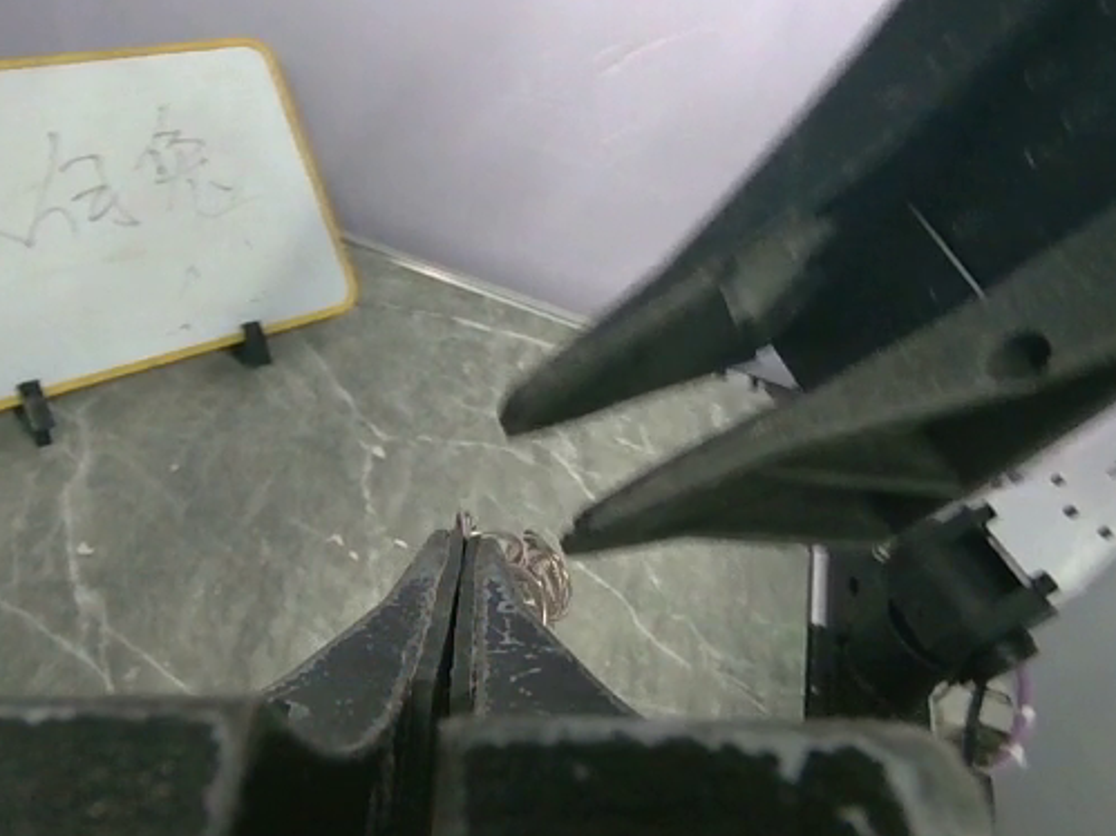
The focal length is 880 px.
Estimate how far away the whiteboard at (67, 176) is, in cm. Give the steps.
Real size ≈ 21.1 cm
Edge pixels: (34, 60), (123, 372)
Apparent size = √((123 − 34)² + (372 − 60)²) = 324 px
Depth = focal length × real size / apparent size = 880 × 21.1 / 324 = 57.3 cm
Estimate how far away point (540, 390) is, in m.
0.17
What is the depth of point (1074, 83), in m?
0.14
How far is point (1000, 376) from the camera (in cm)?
13.6
